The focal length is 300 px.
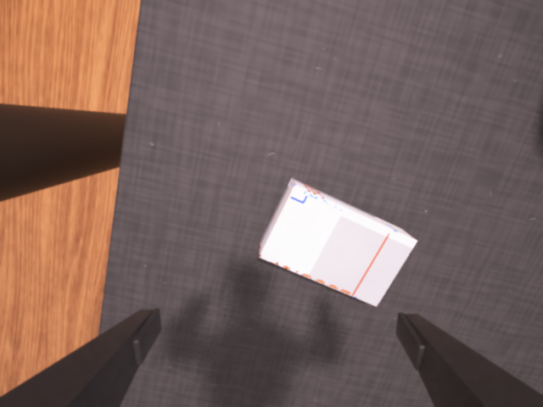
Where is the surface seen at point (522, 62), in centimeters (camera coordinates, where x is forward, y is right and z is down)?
(20.3, 17.0, -9.6)

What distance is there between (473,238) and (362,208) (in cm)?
9.2

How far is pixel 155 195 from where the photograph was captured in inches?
8.68

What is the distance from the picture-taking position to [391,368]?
0.264 meters

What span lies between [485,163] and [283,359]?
22.4 cm

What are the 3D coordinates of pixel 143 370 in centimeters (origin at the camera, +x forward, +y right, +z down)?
(25.8, -11.0, 14.3)

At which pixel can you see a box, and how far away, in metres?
(334, 243), 0.204 metres

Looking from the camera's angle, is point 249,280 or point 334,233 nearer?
point 334,233

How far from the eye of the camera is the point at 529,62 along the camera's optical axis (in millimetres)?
204

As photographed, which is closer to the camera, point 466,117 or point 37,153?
point 466,117

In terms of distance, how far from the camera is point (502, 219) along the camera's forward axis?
23.2cm

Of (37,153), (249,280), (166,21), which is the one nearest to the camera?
(166,21)

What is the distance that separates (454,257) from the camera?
0.783ft

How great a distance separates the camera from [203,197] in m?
0.222

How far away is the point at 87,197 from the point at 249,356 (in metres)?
0.981

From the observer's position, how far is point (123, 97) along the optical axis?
940mm

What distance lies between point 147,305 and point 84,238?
98.3 centimetres

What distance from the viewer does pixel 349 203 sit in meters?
0.226
